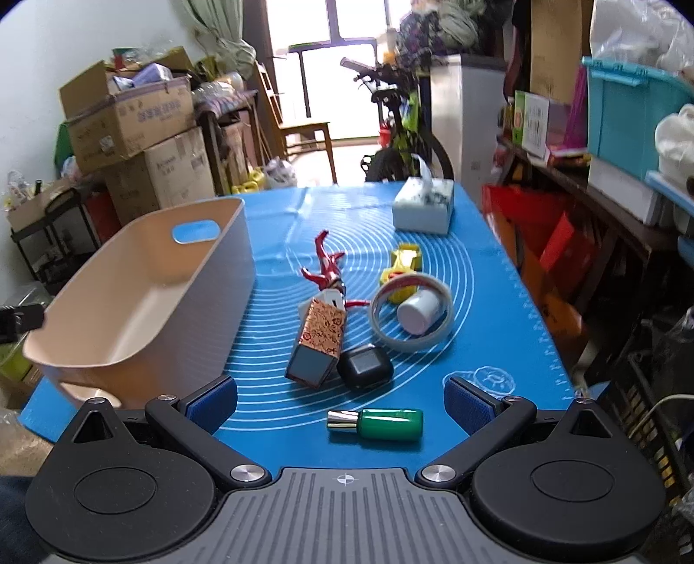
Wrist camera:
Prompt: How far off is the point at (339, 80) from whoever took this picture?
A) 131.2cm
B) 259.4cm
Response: B)

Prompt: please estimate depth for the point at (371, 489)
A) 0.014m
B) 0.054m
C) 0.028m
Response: B)

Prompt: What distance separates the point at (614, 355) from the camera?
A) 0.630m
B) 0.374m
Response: A)

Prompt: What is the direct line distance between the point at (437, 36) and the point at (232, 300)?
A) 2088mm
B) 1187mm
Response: A)

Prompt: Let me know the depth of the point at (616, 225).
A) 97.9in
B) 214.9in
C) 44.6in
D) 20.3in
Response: D)

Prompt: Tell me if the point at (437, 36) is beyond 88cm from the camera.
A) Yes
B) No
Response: A)

